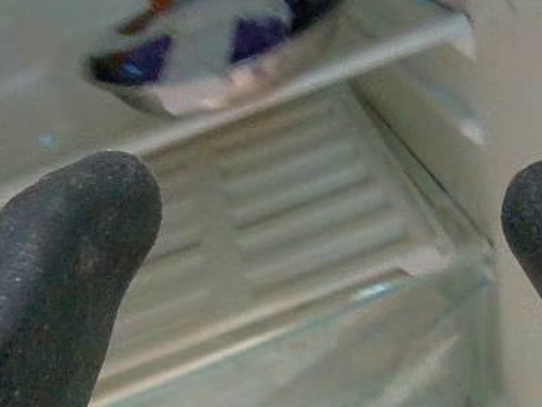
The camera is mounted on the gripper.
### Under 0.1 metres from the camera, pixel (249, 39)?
No.

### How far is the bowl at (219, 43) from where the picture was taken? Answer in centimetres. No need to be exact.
33 centimetres from the camera.

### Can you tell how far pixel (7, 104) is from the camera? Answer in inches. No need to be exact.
14 inches from the camera.

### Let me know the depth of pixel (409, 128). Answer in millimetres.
Close to 445 millimetres.

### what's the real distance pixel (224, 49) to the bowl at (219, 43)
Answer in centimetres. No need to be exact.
Best guess: 1 centimetre.

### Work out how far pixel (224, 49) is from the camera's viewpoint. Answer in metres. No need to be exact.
0.32 metres from the camera.

